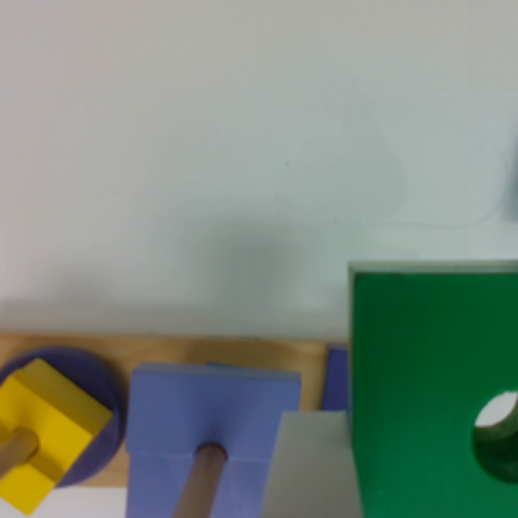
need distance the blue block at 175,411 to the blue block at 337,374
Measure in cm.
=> about 9.3 centimetres
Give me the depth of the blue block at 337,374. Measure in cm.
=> about 36.0 centimetres
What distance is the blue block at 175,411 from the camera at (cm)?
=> about 30.4 centimetres
